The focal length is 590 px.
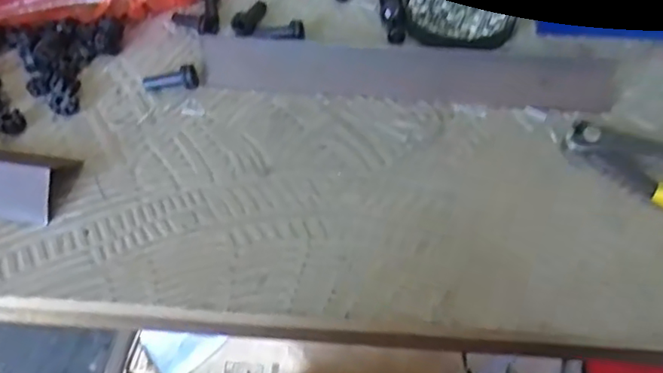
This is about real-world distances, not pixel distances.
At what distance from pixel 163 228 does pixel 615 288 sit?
0.857 feet

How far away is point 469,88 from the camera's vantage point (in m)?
0.418

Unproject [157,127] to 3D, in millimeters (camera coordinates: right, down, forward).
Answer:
(-121, -41, 408)

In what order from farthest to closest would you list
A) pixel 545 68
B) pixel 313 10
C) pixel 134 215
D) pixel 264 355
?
pixel 264 355 → pixel 313 10 → pixel 545 68 → pixel 134 215

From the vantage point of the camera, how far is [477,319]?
31.1 centimetres

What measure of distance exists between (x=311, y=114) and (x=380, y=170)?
0.224 feet

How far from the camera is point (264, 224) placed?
1.159 feet

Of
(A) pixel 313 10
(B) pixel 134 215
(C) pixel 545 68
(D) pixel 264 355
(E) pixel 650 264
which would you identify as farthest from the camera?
(D) pixel 264 355

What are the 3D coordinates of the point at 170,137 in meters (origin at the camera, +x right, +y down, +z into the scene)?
(-0.110, -0.033, 0.400)

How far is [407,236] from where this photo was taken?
0.346 m

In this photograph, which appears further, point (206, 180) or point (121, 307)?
point (206, 180)

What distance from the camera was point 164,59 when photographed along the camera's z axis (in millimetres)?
447

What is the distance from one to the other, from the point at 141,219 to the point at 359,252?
0.136 metres

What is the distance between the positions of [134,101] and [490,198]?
0.257 metres

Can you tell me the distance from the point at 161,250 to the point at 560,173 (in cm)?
24.9

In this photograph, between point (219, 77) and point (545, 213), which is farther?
point (219, 77)

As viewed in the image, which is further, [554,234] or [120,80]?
[120,80]

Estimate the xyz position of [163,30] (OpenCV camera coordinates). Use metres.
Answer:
(-0.135, -0.125, 0.470)

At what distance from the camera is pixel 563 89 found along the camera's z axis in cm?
41.1

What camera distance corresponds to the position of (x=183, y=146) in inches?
15.57

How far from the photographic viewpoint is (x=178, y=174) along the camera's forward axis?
38.0 centimetres

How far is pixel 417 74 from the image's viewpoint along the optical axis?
428mm

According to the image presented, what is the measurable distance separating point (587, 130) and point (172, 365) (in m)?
0.844
